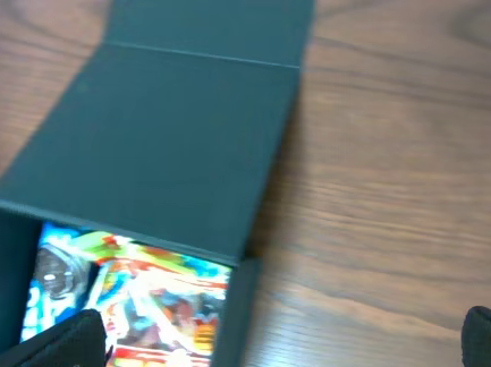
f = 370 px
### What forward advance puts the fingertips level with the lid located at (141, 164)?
0.193 metres

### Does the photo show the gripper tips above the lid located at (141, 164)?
no

